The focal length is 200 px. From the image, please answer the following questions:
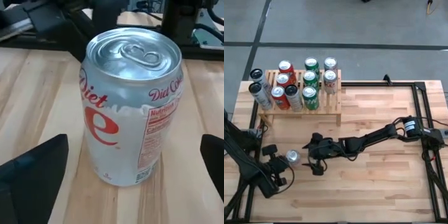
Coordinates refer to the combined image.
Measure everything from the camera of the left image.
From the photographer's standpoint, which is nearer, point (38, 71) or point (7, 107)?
point (7, 107)

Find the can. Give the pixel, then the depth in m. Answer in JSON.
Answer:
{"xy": [131, 112], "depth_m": 0.110}

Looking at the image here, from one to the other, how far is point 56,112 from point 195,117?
0.557 feet

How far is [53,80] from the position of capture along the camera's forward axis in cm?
29.0

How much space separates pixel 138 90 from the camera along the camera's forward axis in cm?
10.5

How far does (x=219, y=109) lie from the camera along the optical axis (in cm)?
25.3

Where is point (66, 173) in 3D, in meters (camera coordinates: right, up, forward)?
(-0.043, -0.058, 0.193)

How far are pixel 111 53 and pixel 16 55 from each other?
0.271 m

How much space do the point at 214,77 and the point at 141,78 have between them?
0.798 feet

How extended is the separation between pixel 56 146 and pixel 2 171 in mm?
26

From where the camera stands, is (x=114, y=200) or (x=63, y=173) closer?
(x=63, y=173)

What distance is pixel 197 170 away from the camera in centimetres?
19.6

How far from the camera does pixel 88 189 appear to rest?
7.20 inches

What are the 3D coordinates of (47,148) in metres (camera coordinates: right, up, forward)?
(-0.027, -0.016, 0.088)

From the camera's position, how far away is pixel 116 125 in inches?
4.69

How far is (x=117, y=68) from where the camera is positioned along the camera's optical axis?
10.8cm

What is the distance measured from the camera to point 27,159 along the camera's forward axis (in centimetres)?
7.7

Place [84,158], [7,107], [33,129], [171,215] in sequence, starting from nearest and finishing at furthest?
[171,215]
[84,158]
[33,129]
[7,107]
